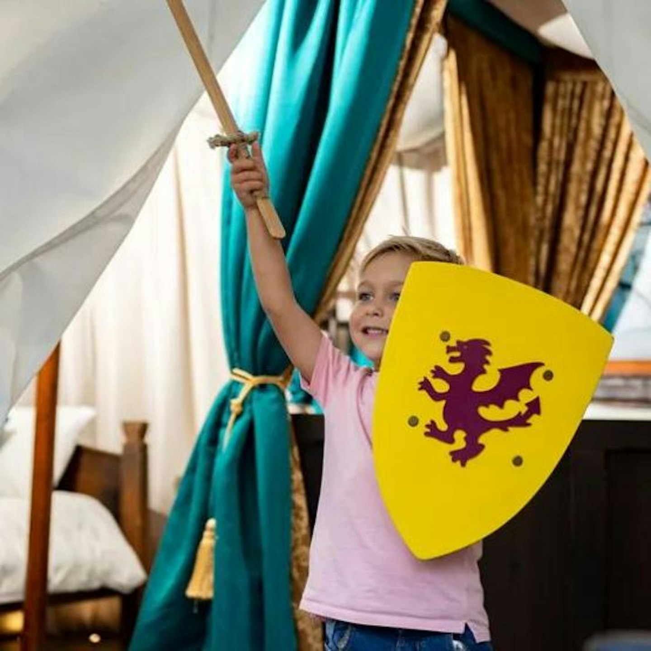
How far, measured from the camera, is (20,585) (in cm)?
354

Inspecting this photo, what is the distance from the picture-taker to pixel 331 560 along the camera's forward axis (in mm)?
1915

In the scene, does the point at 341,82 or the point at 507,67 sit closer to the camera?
the point at 341,82

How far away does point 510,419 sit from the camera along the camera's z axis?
6.24 ft

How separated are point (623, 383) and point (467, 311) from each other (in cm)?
179

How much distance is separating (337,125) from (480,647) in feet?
4.59

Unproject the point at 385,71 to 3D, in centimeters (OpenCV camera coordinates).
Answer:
(14, -58, 296)

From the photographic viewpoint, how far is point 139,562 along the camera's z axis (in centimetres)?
389

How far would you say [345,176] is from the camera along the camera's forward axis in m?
2.95

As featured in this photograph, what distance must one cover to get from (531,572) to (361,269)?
1.23m

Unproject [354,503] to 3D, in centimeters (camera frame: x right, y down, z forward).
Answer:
(4, 27, 193)

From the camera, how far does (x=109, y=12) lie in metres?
2.13

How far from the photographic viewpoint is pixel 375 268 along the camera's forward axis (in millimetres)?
2055

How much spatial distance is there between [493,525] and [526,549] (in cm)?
120

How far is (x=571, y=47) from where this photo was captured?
11.8ft

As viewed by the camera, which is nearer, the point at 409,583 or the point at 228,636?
the point at 409,583

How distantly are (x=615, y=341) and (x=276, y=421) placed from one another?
1.23 metres

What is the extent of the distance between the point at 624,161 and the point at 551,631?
146 centimetres

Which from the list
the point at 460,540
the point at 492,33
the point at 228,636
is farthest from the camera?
the point at 492,33

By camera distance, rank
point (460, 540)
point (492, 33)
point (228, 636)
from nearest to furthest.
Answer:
point (460, 540) < point (228, 636) < point (492, 33)

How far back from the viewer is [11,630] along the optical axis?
3840 mm

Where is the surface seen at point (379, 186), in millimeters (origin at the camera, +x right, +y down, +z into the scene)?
(125, -326, 3023)

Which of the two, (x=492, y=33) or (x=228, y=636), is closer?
(x=228, y=636)
